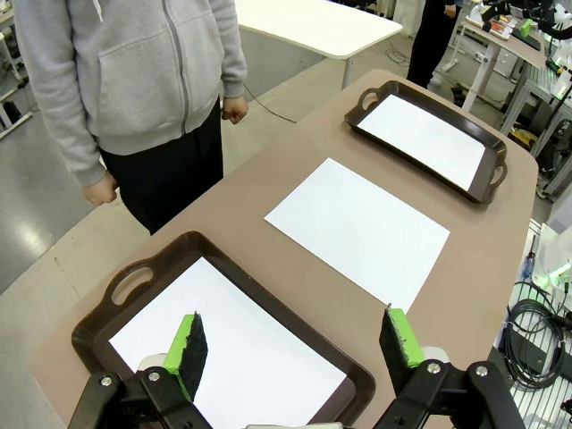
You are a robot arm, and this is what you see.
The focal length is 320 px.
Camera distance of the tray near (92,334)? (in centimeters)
43.3 cm
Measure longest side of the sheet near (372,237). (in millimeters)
293 mm
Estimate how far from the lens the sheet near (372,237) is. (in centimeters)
56.9 cm
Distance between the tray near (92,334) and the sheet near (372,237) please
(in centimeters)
51.0 cm
